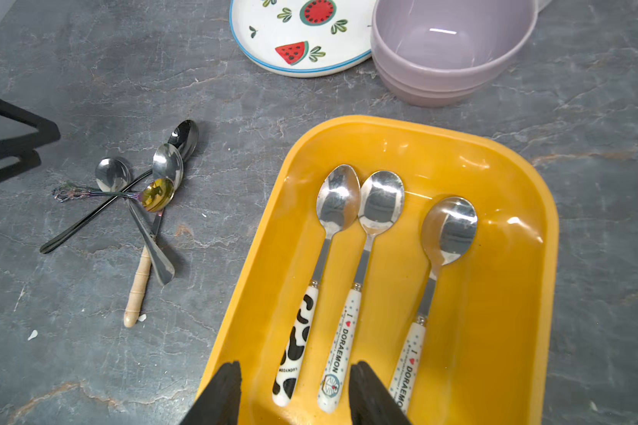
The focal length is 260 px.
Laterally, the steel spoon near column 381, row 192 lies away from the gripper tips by 70 mm right.
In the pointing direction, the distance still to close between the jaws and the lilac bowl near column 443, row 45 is 222 mm.
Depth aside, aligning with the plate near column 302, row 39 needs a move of 7 mm right and 138 mm up.
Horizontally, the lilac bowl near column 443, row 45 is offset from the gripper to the right.
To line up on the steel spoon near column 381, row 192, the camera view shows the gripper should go up.
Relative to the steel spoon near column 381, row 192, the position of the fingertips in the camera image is lower.
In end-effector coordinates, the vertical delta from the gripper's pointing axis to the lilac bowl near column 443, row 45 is 124 mm up.
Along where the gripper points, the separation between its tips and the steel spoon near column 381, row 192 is 137 mm.
